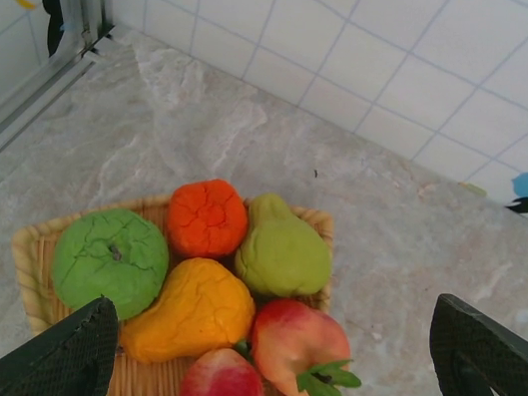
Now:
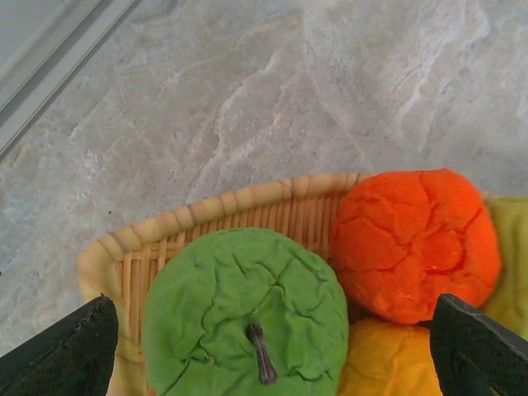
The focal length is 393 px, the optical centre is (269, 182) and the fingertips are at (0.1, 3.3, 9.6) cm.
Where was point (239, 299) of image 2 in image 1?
[104, 231]
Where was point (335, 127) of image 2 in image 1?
[174, 175]
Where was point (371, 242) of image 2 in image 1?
[178, 214]
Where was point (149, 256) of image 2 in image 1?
[55, 239]
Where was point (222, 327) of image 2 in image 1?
[95, 242]
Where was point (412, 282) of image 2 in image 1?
[199, 230]
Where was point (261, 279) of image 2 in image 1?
[116, 225]
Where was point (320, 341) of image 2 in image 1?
[147, 252]
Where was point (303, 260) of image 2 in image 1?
[139, 220]
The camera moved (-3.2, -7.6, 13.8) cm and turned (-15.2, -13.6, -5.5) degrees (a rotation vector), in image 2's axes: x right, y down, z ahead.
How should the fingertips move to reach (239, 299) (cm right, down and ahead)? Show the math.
Match in image 1: (104, 231)
Lens distortion: small
Without the rotation = (104, 231) rotated by (15.2, 13.6, 5.5) degrees = (206, 115)
Disparity in y = 115 - 299 = -184 px
Pixels from centre = 115 - 182 = -67 px
Depth = (focal length * move down - pixels from centre * move ahead) / disparity = (393 * (-7.6) - (-67) * 13.8) / (-184) = (-2986.8 - (-924.6)) / (-184) = -2062.2 / (-184) = 11.2 cm
Right of the camera = (x - centre x) * depth / focal length = (239 - 269) * 11.2 / 393 = -0.9 cm
Down from the camera = (y - centre y) * depth / focal length = (299 - 182) * 11.2 / 393 = 3.3 cm
Offset = (right, down, depth) - fingertips = (-0.9, 3.3, 11.2) - (0.1, 3.3, 9.6) = (-1.0, 0.0, 1.6) cm
Between the fingers? maybe
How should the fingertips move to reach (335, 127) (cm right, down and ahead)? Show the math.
Match in image 1: (174, 175)
Lens distortion: small
Without the rotation = (174, 175) rotated by (15.2, 13.6, 5.5) degrees = (274, 64)
Disparity in y = 64 - 127 = -63 px
Pixels from centre = 64 - 182 = -118 px
Depth = (focal length * move down - pixels from centre * move ahead) / disparity = (393 * (-7.6) - (-118) * 13.8) / (-63) = (-2986.8 - (-1628.4)) / (-63) = -1358.4 / (-63) = 21.6 cm
Right of the camera = (x - centre x) * depth / focal length = (335 - 269) * 21.6 / 393 = 3.6 cm
Down from the camera = (y - centre y) * depth / focal length = (127 - 182) * 21.6 / 393 = -3.0 cm
Offset = (right, down, depth) - fingertips = (3.6, -3.0, 21.6) - (0.1, 3.3, 9.6) = (3.5, -6.3, 12.0) cm
Between the fingers? no
